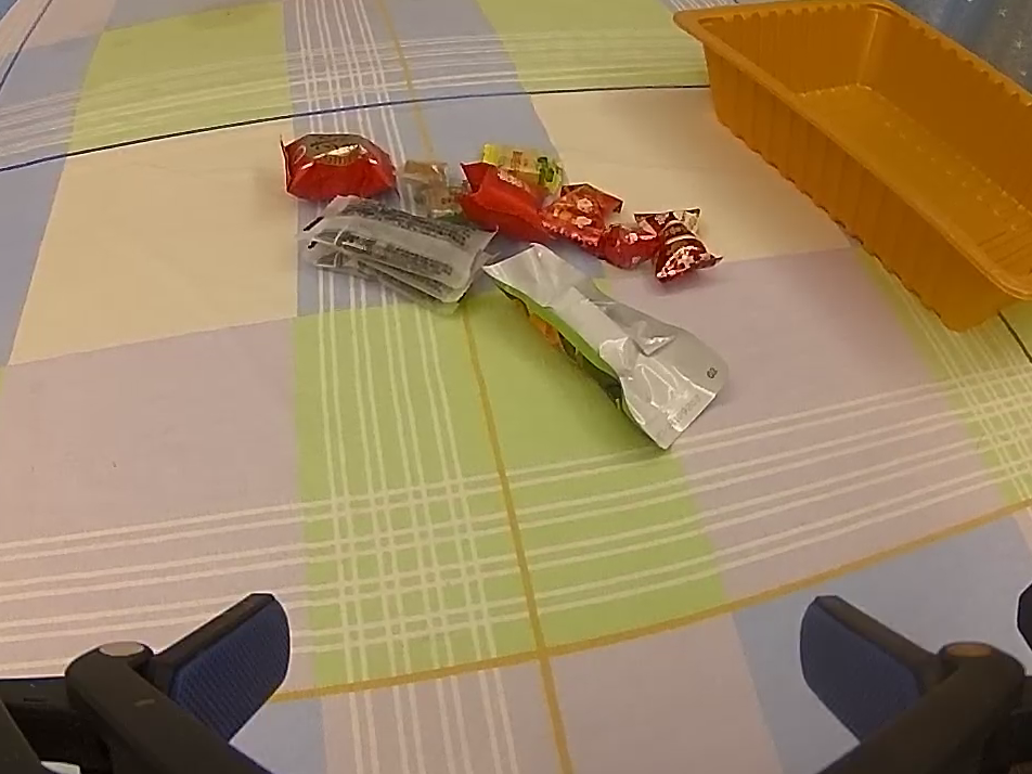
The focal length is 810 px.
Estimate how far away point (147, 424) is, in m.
0.311
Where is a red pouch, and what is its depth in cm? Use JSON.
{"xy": [327, 163], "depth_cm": 38.3}
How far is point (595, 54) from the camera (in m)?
0.526
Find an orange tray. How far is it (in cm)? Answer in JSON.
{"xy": [954, 172], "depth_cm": 48.4}
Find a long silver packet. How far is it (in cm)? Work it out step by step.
Position in the image: (659, 373)
Endpoints: (529, 247), (700, 413)
Span in the image = sqrt((700 - 529)^2 + (413 - 247)^2) = 238 px
Physical span ≈ 10.4 cm
Distance = focal length * physical span / span in the image = 810 * 10.4 / 238 = 35.4 cm
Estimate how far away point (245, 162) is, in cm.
42.2
